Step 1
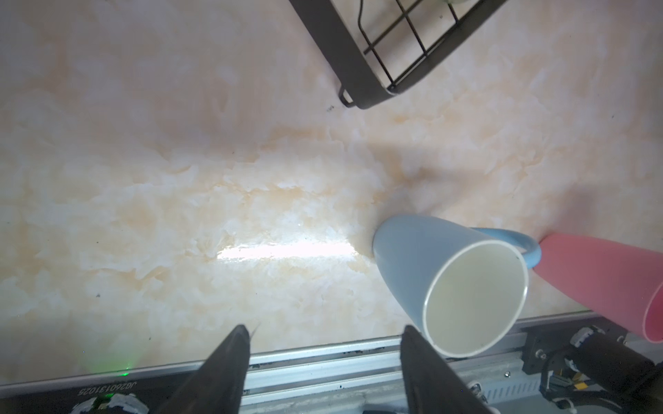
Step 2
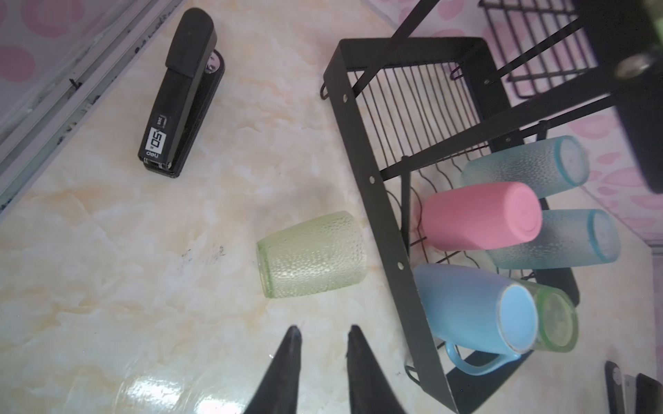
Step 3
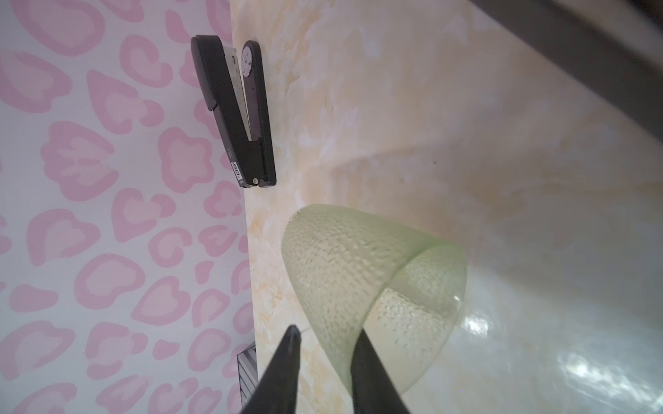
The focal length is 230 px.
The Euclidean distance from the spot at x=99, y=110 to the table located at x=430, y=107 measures 0.384 meters.
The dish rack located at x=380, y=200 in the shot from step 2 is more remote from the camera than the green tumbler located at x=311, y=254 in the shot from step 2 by 0.051 meters.
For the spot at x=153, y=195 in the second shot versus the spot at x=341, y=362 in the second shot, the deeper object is the spot at x=341, y=362 in the second shot.
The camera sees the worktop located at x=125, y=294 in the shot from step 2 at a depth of 0.217 meters.
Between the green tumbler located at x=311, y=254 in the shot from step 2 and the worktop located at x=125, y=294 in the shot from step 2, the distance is 0.179 meters.
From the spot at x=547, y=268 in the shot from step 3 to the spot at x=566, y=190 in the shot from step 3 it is 0.032 meters.
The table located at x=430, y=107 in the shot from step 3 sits 0.129 meters from the camera.
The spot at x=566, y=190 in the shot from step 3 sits 0.093 meters from the camera.
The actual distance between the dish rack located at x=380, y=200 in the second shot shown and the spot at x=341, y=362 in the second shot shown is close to 0.186 meters.
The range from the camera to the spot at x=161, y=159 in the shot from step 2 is 0.216 meters.
